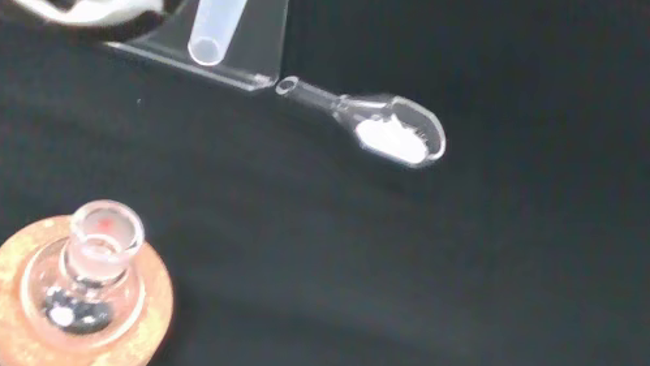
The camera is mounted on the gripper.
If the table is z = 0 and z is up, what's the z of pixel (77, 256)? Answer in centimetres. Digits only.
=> 7.7
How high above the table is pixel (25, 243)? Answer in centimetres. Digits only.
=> 3.0
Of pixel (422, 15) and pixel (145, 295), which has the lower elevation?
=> pixel (422, 15)
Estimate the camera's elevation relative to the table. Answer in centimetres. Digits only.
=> 36.5
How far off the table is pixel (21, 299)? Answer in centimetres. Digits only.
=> 3.2
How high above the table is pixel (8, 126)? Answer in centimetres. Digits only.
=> 0.0
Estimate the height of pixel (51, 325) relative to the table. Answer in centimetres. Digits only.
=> 3.1
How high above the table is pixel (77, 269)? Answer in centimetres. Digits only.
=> 6.7
